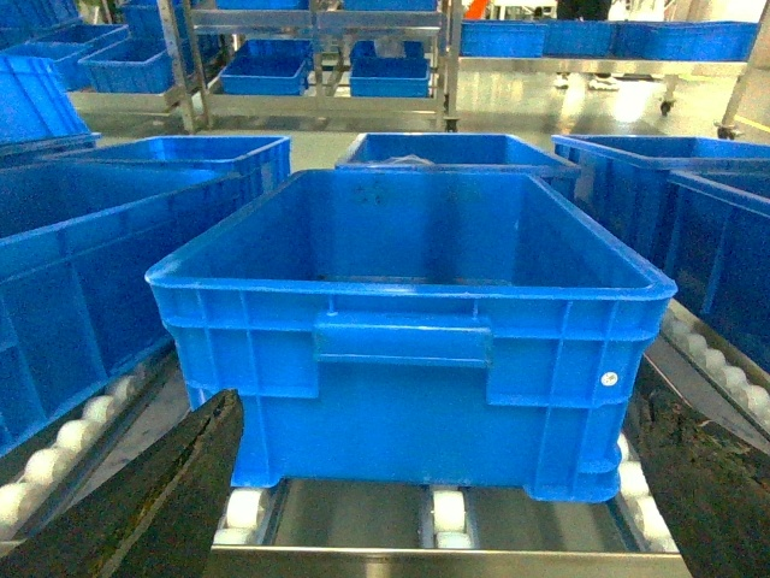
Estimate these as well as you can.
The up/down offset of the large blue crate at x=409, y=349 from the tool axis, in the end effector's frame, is 0.091 m down.
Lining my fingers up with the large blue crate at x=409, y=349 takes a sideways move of 0.002 m left.
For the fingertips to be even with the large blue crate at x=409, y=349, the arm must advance 0.146 m.
